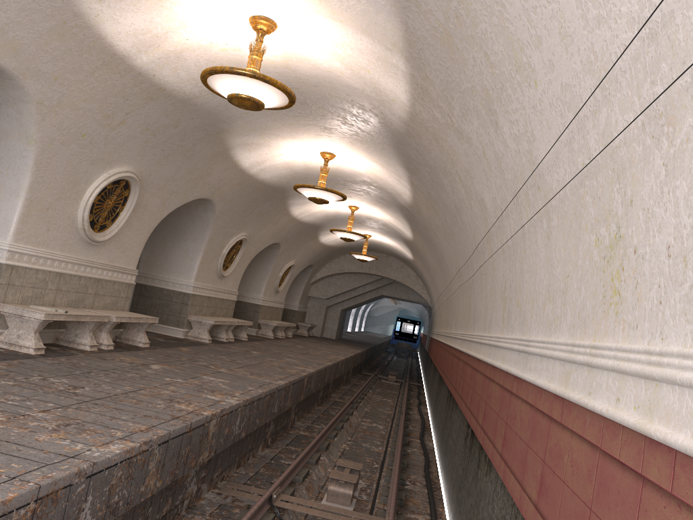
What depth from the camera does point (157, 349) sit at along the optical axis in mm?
9922

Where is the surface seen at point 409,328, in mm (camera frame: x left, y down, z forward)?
(-4909, 5330, 46565)

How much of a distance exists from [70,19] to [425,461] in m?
8.10

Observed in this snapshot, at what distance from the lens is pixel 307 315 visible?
27002mm

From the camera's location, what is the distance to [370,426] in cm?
1324

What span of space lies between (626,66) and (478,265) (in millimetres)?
4987

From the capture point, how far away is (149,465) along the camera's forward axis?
14.5 ft

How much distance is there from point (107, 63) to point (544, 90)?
530cm

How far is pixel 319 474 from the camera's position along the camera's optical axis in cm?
838

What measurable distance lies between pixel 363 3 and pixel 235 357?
7.50m

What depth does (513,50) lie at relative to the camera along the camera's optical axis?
3.31 meters

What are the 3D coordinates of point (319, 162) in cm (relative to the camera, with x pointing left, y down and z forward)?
(54, -191, 1183)

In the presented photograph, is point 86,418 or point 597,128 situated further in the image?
point 86,418

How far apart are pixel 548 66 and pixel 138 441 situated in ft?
11.6

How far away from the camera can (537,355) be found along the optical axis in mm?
3420

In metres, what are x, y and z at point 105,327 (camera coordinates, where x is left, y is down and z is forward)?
(3.50, 0.98, 8.74)

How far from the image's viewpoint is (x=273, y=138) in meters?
10.3

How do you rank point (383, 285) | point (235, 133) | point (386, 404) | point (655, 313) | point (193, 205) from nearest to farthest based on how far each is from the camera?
point (655, 313)
point (235, 133)
point (193, 205)
point (386, 404)
point (383, 285)

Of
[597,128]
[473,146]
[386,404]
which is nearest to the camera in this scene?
[597,128]

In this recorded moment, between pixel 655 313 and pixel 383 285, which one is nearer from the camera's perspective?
pixel 655 313

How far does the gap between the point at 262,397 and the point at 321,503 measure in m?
1.46

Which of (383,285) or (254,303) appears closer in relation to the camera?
(254,303)

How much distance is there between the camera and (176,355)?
9.69 metres
